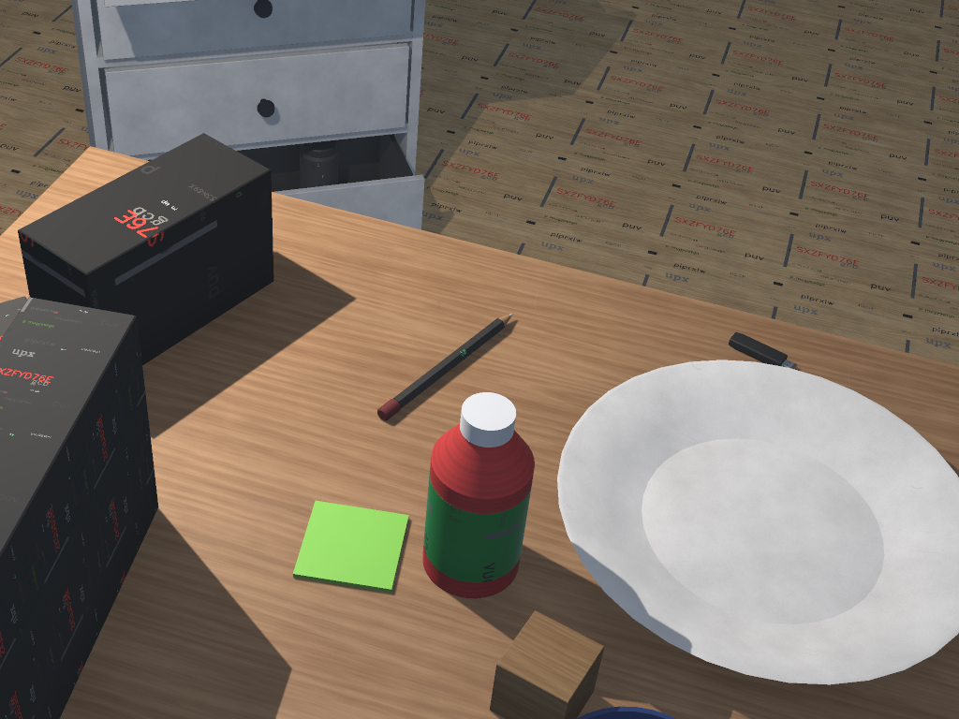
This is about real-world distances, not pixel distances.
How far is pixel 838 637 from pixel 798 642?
2.6 cm

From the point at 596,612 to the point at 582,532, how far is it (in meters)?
0.049

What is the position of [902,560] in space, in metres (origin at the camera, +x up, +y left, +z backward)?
(-0.125, -0.263, -0.838)

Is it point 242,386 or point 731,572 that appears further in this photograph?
point 242,386

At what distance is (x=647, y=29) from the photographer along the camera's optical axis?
9.645 feet

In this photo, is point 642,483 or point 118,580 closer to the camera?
point 118,580

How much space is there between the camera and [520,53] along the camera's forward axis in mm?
2814

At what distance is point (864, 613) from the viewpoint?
0.805m

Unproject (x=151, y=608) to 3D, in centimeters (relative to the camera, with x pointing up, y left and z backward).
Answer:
(-14.3, 18.8, -77.3)

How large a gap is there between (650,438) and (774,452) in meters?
0.085

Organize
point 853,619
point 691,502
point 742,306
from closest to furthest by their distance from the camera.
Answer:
point 853,619, point 691,502, point 742,306

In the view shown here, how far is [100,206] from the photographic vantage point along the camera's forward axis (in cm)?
88.7

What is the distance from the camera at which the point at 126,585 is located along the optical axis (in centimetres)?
78.4

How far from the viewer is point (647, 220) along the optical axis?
7.894ft

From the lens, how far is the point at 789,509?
0.867m

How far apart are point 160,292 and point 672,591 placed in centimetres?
38.8

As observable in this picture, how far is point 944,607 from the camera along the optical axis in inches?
31.39
